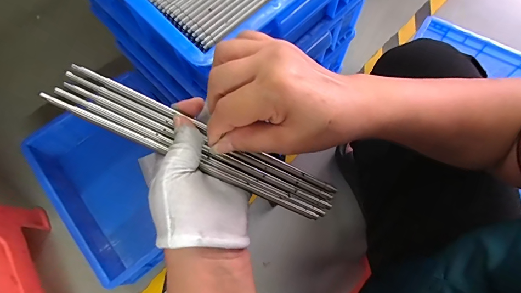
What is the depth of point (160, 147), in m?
0.270
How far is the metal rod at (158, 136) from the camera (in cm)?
28.0
